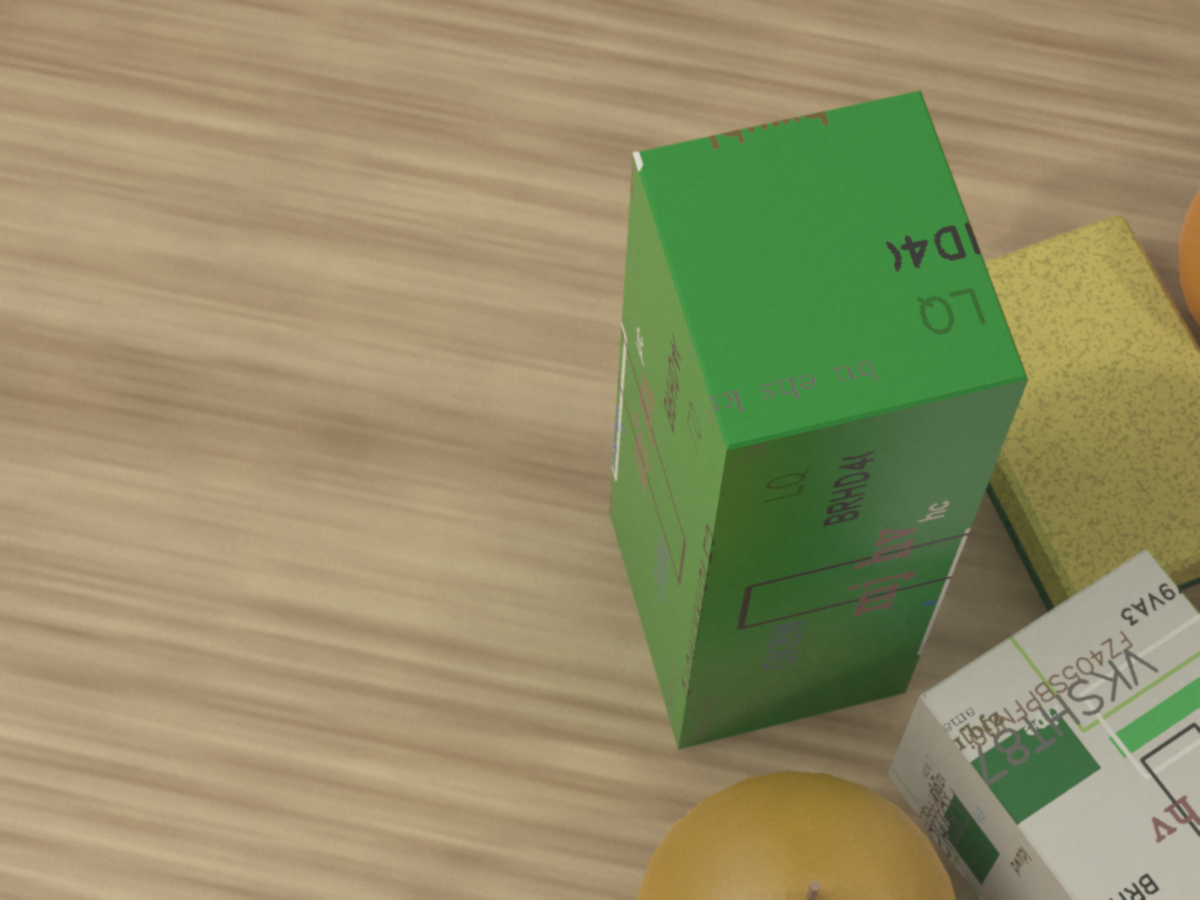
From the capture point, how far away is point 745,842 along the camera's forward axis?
2.089 feet

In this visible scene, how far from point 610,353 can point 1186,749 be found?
8.47 inches

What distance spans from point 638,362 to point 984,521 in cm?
16.6

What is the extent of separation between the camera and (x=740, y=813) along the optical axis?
2.114 ft

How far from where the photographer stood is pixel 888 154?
57.0 cm

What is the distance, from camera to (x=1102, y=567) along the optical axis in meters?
0.722

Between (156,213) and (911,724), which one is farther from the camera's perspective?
(156,213)

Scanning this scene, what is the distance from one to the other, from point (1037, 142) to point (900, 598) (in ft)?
0.697

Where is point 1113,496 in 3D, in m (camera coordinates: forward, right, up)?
(0.731, 0.145, -0.013)

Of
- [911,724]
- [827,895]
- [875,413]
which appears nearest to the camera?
[875,413]

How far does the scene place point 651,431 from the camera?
0.636 m

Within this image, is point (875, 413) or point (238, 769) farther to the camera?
point (238, 769)

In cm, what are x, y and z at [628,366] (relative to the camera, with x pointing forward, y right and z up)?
(64.8, 0.7, 2.1)

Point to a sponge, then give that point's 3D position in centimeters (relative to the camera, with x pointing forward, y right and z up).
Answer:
[1098,413], at (74.2, 14.3, 1.0)

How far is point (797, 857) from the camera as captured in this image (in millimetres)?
632

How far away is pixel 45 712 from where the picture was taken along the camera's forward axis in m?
0.723

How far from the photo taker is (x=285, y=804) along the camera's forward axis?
0.714 metres

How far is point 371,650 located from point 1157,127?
0.977ft
